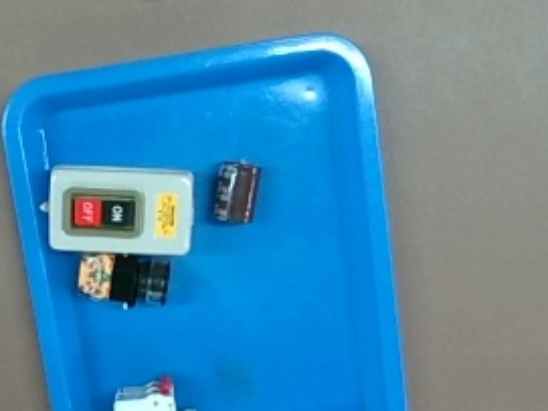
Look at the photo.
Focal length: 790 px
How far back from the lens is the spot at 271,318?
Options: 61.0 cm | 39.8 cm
61.0 cm
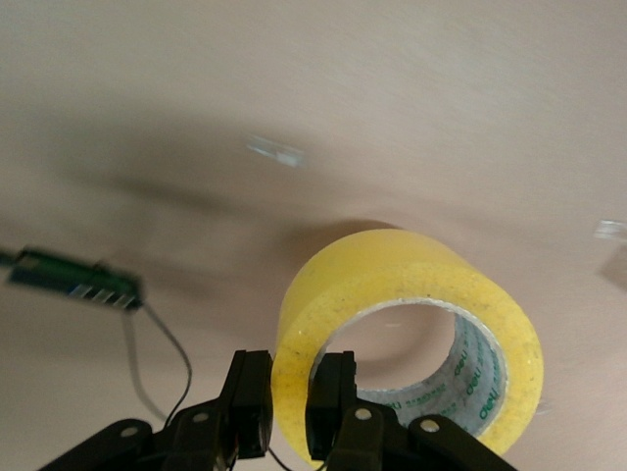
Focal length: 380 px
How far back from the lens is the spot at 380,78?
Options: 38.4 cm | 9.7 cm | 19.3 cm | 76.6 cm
19.3 cm
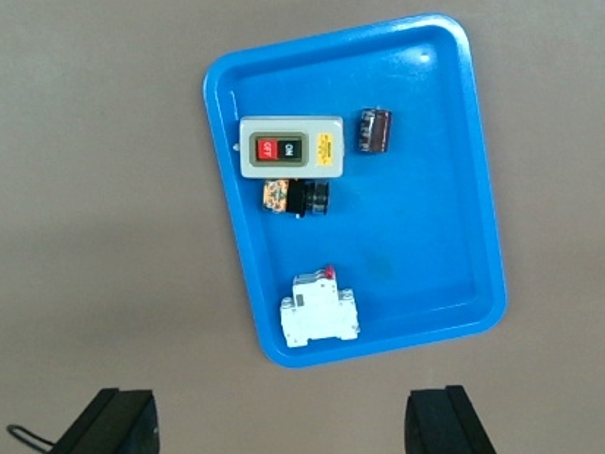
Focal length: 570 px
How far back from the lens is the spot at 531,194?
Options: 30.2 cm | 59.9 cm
59.9 cm
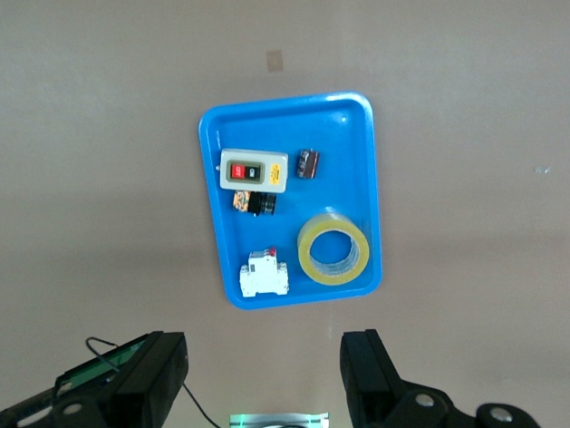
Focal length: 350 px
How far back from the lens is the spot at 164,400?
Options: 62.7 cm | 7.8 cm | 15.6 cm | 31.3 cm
15.6 cm
